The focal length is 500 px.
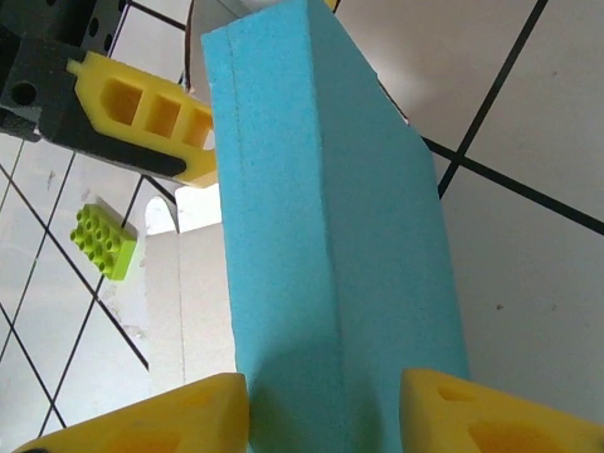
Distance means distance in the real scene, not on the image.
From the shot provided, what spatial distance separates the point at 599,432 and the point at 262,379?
52mm

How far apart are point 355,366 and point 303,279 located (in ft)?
0.059

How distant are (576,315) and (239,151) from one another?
0.457 ft

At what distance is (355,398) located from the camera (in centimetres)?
8.6

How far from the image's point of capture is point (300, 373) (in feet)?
0.283

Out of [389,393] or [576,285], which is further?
[576,285]

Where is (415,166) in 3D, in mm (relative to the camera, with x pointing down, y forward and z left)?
(-20, 169, -39)

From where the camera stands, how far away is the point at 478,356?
192mm

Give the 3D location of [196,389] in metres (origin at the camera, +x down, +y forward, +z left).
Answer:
(0.027, 0.083, 0.017)

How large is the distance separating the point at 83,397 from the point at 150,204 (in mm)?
153

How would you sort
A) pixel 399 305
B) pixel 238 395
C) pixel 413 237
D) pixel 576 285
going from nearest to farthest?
pixel 238 395, pixel 399 305, pixel 413 237, pixel 576 285

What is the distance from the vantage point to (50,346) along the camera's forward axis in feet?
1.318

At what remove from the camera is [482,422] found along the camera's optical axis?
0.070m

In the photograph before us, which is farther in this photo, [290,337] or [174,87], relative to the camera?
[174,87]

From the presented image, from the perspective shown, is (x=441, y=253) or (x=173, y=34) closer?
(x=441, y=253)

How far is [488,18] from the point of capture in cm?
20.1

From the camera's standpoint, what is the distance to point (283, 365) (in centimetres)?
8.8

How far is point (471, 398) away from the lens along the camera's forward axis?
7.7cm

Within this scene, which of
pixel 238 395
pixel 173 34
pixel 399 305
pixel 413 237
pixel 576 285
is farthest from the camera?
pixel 173 34

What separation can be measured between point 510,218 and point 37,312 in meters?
0.390

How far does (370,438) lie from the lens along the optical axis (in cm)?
8.9

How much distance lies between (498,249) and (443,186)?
3.5 centimetres

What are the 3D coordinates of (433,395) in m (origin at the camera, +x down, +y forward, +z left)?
(0.027, 0.078, -0.021)
